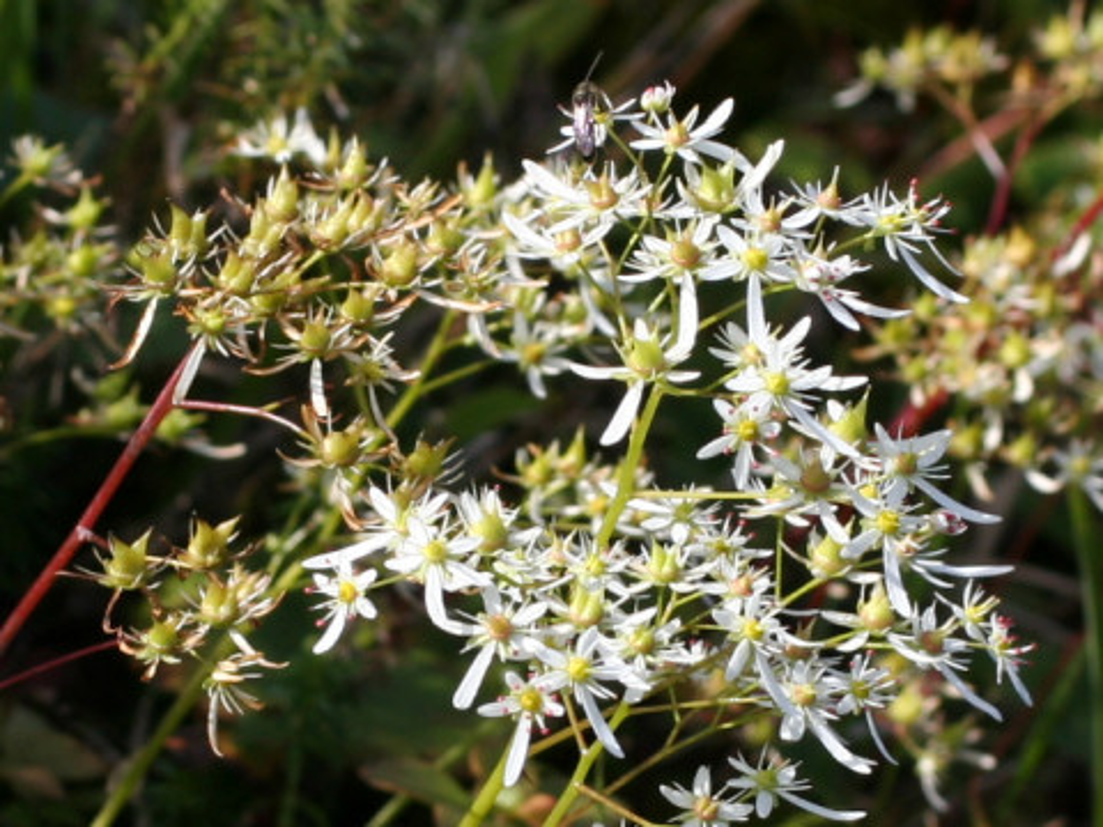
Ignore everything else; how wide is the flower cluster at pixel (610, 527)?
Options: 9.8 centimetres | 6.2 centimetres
6.2 centimetres
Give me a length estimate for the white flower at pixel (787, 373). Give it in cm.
1.5 centimetres
